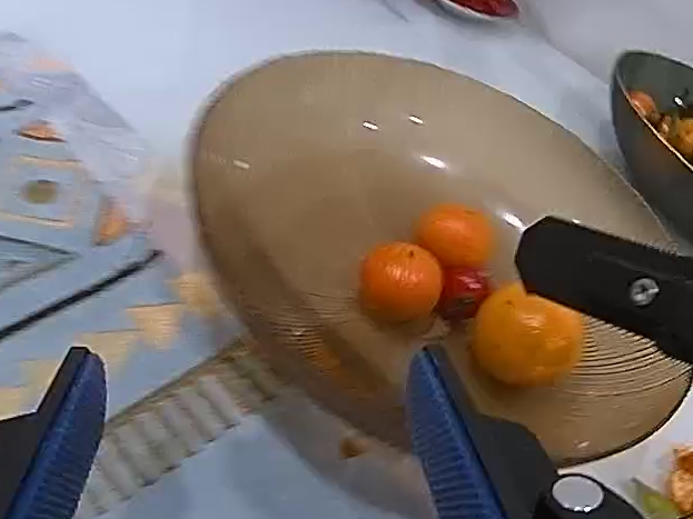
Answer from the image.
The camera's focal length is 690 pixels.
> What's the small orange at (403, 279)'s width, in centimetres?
About 4.1 cm
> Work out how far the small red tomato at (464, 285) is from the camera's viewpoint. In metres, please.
About 0.344 m
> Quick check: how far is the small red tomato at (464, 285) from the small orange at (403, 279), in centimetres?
About 4.2 cm
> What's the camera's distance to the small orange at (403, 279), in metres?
About 0.326 m
